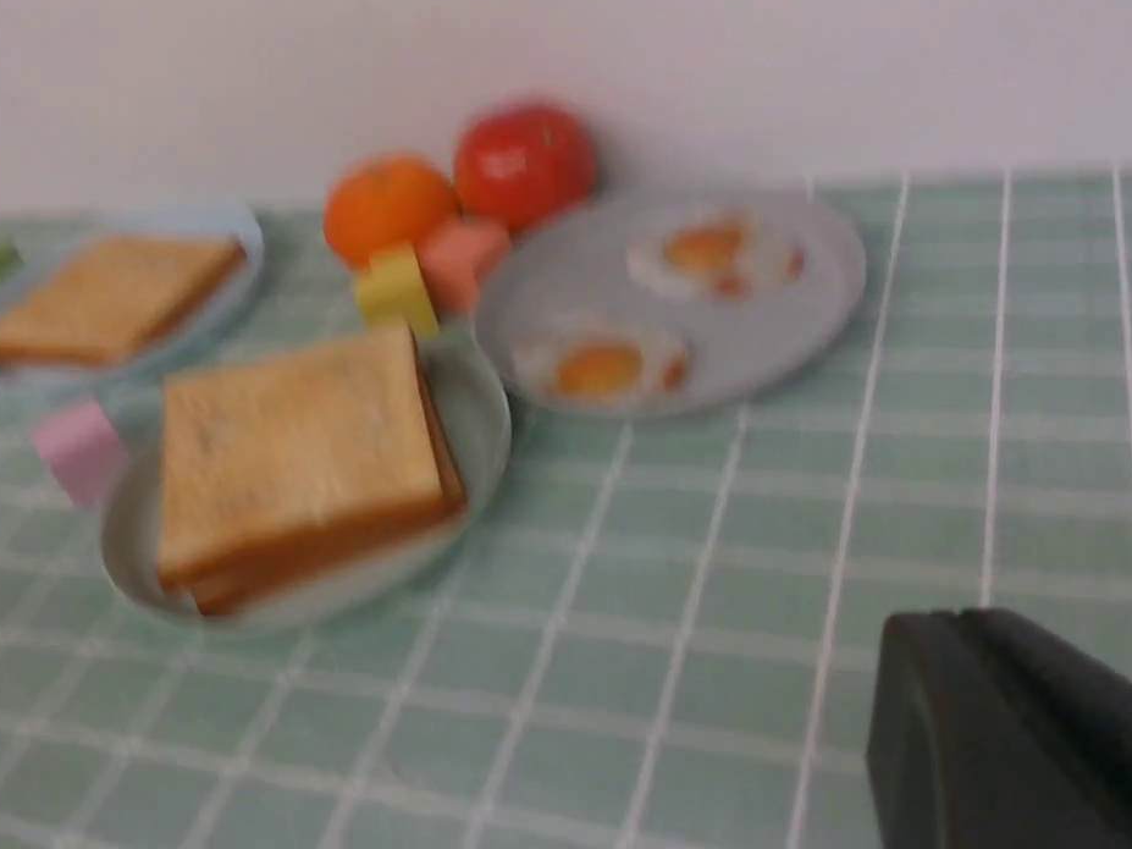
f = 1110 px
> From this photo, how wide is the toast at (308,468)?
Around 11.3 centimetres
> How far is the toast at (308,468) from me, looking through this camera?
Around 44.7 centimetres
